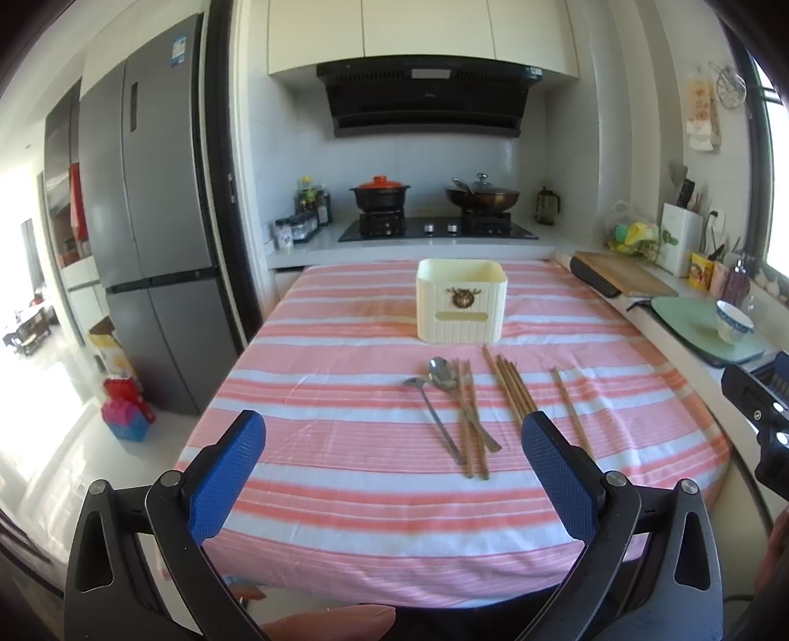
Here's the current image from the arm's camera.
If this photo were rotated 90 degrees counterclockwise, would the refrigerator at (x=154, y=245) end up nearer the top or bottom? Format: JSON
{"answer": "bottom"}
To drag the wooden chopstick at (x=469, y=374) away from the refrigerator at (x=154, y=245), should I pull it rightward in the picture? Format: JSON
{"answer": "yes"}
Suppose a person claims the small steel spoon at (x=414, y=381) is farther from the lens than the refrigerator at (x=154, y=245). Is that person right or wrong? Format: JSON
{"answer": "wrong"}
